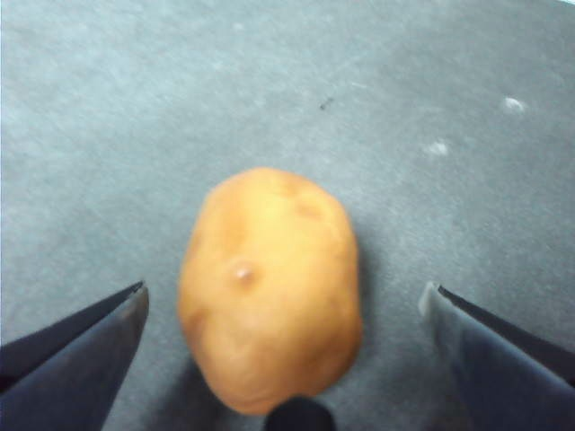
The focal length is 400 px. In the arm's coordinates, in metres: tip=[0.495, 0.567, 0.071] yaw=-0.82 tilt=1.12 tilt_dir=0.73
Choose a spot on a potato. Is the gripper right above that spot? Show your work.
Potato: at (269, 288)
Spot straight below the gripper: (294, 292)
Gap right in the image ≈ -0.008 m
Gap up in the image ≈ -0.008 m
Image right, in the arm's axes = (cos(yaw), sin(yaw)) = (cos(-0.82), sin(-0.82)) = (0.682, -0.731)
Image up, in the arm's axes = (-sin(yaw), cos(yaw)) = (0.731, 0.682)
Move = gap right × image right + gap up × image up = -0.008 × (0.682, -0.731) + (-0.008) × (0.731, 0.682) = (-0.011, 0.000) m
Target = tip + move = (0.495, 0.567) + (-0.011, 0.000) = (0.484, 0.567) m
Length of the move = √((-0.011)² + 0.000²) = 0.011 m
Lined up (within 0.02 m)? 0.011 < 0.02, so yes
